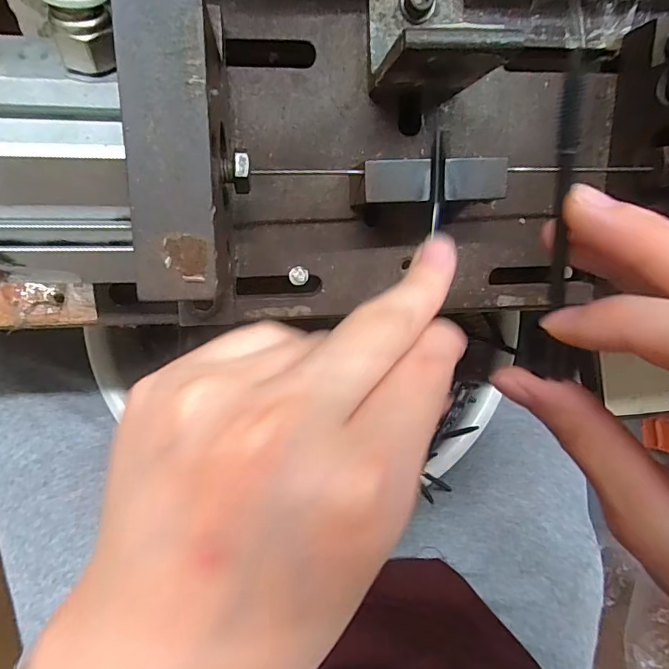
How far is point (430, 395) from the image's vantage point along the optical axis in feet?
0.375

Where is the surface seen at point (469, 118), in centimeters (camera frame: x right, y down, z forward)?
(5.3, -8.5, 18.6)

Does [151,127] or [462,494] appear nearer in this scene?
[151,127]

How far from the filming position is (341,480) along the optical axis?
0.276 feet

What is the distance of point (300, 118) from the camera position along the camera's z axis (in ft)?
0.585

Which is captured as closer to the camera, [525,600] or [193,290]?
[193,290]

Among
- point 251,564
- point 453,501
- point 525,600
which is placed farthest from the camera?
point 453,501

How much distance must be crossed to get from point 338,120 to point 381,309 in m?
0.097

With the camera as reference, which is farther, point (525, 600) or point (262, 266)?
point (525, 600)

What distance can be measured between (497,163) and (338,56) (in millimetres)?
72

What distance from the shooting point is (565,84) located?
188 millimetres

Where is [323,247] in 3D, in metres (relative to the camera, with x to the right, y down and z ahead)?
(-0.004, -0.035, 0.190)

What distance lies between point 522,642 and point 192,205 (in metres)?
0.360

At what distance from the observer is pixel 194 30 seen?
106 millimetres

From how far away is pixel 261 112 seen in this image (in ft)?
0.577

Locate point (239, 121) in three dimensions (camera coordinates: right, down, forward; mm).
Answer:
(-35, -79, 175)

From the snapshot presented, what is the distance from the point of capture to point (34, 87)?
4.55 inches

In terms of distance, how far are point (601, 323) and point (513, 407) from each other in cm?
32.2

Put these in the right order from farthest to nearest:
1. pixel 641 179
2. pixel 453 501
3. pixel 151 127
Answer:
pixel 453 501
pixel 641 179
pixel 151 127

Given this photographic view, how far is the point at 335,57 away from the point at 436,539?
1.067ft

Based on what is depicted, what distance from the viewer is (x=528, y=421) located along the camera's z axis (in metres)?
0.407

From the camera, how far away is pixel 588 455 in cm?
13.5

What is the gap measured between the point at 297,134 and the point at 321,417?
0.128 meters
